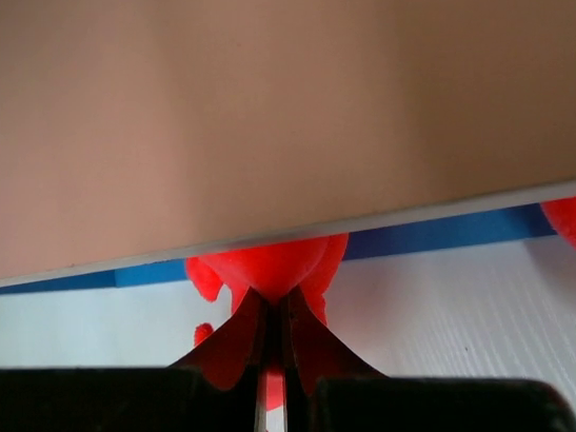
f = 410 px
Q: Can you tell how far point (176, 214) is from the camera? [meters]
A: 0.072m
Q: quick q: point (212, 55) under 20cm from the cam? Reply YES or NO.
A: YES
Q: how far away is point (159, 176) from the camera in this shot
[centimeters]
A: 7.4cm
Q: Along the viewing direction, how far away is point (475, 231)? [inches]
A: 6.7in
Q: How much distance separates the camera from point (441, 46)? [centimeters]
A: 5.1cm
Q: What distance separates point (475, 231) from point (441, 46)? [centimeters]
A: 13.6cm
